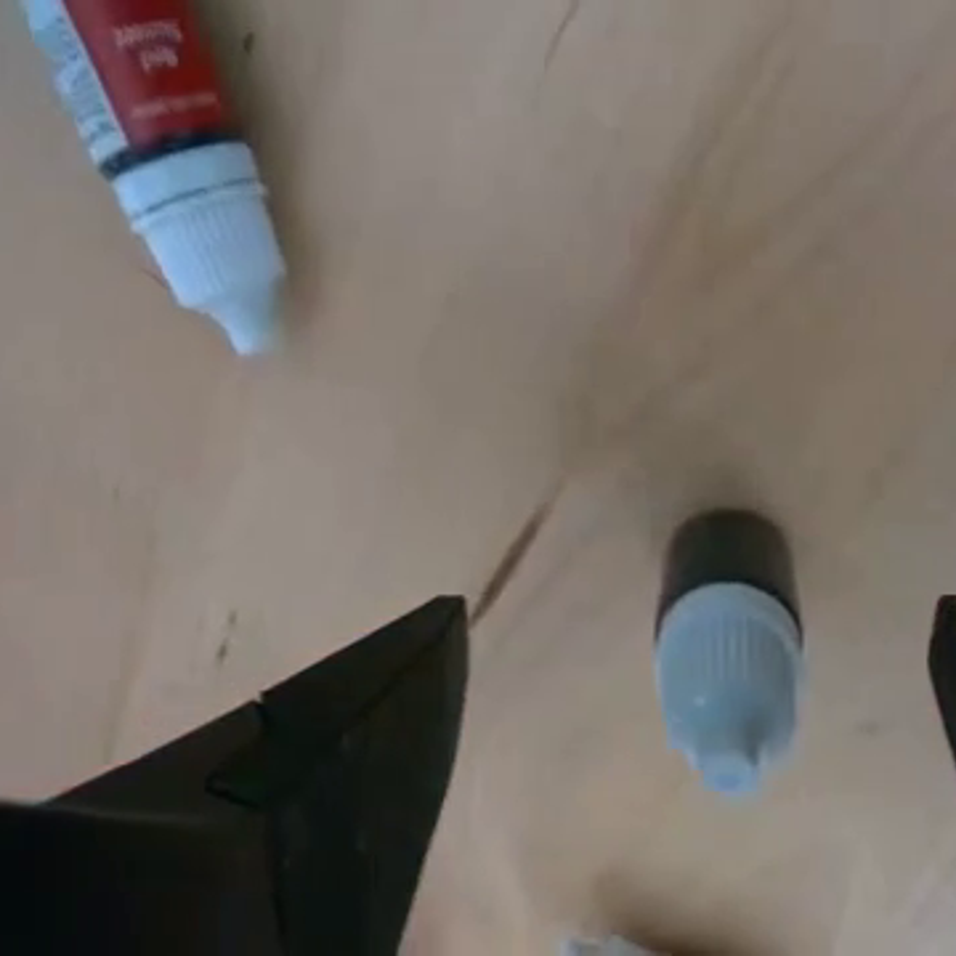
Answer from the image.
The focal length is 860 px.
Drawing a vertical divider line midway between the small red bottle at 150,110 and the white cap at 726,646, which side of it is the small red bottle at 150,110 on, right or left?
left
Would the left arm have the shorter reach to the small red bottle at 150,110, if arms stood at the photo's left and right edges?
yes
Swinging the camera right or left would put the white cap at 726,646 farther from the centre of view. Which is it?
left
